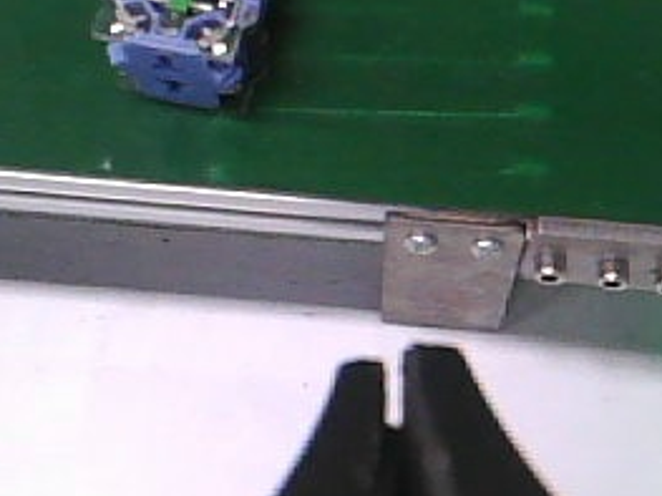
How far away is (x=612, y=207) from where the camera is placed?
28.2 cm

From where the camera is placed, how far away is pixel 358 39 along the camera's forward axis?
0.982 ft

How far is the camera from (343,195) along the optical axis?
0.285 m

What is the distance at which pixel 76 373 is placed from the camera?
1.115ft

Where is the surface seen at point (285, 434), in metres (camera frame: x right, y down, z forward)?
(-0.012, 0.048, 0.334)

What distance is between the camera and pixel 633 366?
13.37 inches

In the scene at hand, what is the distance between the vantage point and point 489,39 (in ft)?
0.982

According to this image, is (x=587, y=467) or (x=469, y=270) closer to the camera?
(x=469, y=270)

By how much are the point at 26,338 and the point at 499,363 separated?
128 millimetres

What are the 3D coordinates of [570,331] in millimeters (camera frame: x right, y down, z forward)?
(66, 23, 344)

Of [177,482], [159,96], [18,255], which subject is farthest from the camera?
[18,255]

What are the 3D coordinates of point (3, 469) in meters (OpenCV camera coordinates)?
(-0.083, 0.056, 0.330)

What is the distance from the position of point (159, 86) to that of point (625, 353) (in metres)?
0.148

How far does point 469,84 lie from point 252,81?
5.2 centimetres

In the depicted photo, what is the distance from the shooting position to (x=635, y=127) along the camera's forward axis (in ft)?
0.951

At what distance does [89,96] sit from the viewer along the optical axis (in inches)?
11.55

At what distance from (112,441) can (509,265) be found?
11.5 cm

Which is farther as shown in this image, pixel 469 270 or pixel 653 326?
pixel 653 326

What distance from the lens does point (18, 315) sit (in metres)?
0.346

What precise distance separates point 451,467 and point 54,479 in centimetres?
25.4

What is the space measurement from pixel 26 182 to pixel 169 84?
4.0 cm

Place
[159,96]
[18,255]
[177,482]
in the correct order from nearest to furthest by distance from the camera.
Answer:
[159,96] → [177,482] → [18,255]
